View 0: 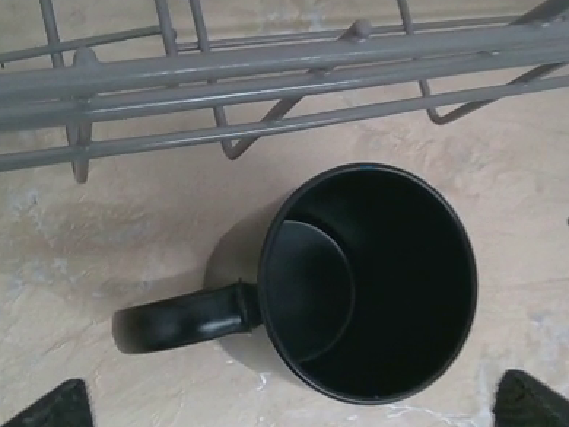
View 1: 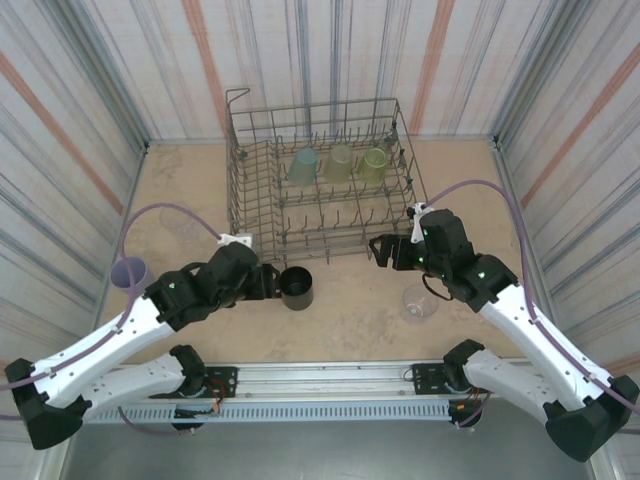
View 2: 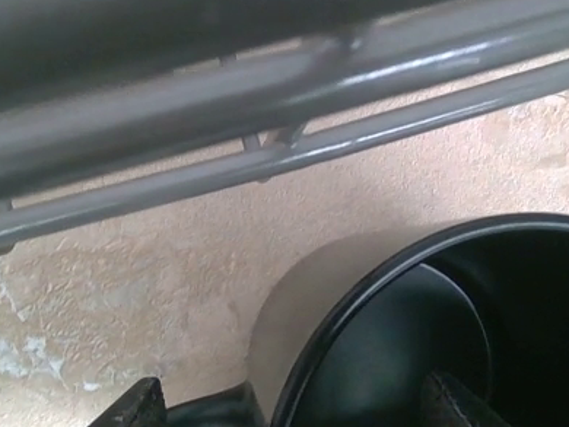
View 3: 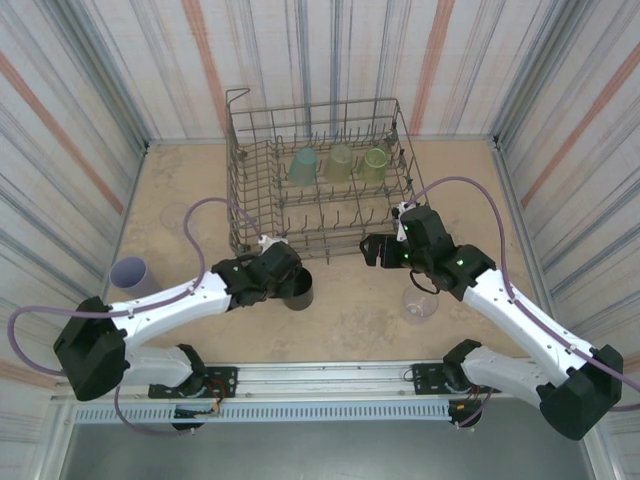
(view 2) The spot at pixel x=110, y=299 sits 6.7 in from the camera.
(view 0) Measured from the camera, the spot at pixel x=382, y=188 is 8.4 in away.
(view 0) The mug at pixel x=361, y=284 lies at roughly 11.2 in from the camera.
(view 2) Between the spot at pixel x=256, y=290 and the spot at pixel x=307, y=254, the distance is 0.8 in.
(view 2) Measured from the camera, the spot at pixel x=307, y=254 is 7.0 in away.
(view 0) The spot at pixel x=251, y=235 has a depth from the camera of 8.0 in.
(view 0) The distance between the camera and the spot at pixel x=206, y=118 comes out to 11.0 in.
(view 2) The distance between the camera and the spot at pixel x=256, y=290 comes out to 6.9 in.
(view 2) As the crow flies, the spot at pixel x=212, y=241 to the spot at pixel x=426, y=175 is 2.8 in.
